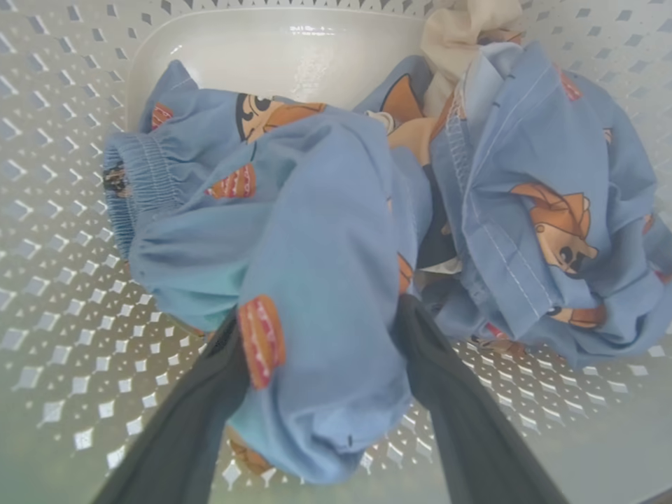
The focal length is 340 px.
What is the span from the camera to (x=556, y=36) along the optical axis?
0.16 meters

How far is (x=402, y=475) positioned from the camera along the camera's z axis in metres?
0.14

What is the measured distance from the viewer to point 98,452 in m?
0.13

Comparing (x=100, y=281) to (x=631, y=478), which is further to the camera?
(x=100, y=281)

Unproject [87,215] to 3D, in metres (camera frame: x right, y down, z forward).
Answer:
(-0.117, -0.017, 0.162)

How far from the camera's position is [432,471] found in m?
0.15

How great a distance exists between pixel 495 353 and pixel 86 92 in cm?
24.0

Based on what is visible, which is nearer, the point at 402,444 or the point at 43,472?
the point at 43,472

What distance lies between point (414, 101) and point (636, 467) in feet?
0.67

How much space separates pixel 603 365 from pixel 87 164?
26.6 centimetres

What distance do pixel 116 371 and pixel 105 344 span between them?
0.53 inches

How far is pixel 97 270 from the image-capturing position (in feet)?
0.55

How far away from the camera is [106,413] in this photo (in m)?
0.14

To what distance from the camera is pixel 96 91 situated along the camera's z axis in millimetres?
155

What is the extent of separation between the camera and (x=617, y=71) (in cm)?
15.3

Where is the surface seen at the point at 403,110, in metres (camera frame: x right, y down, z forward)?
(0.041, -0.086, 0.209)

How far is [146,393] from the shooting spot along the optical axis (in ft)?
0.53

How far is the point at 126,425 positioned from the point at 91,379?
2.4cm

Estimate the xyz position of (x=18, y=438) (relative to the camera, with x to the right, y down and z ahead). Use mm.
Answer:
(-107, 63, 113)

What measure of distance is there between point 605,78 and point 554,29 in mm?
34
